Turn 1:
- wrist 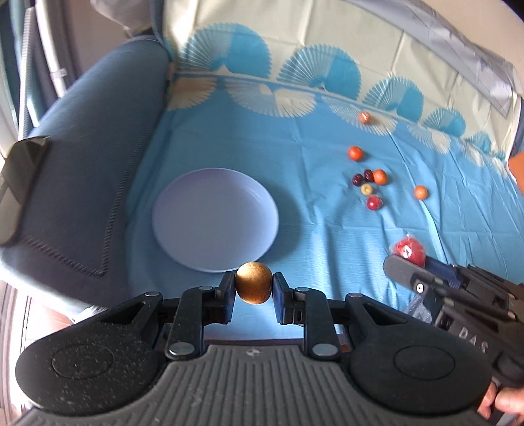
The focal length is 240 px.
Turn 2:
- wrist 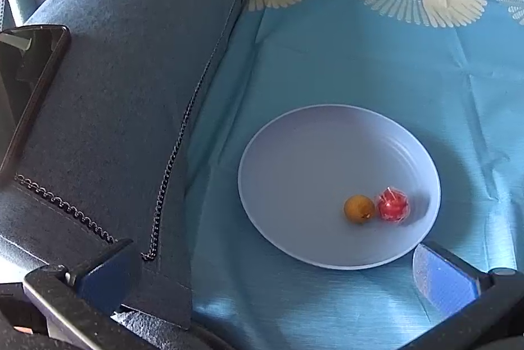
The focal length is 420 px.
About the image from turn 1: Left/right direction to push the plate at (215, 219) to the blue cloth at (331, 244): right.
